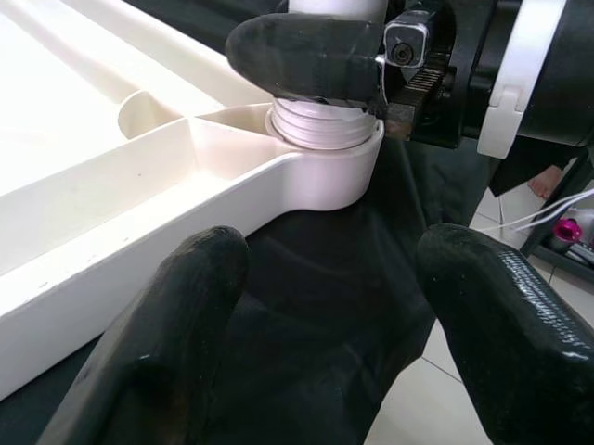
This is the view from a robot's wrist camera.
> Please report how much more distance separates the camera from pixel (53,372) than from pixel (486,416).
3.1 centimeters
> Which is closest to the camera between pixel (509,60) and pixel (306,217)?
pixel (509,60)
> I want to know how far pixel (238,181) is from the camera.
10.6 centimeters
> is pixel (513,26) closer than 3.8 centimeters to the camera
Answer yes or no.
no
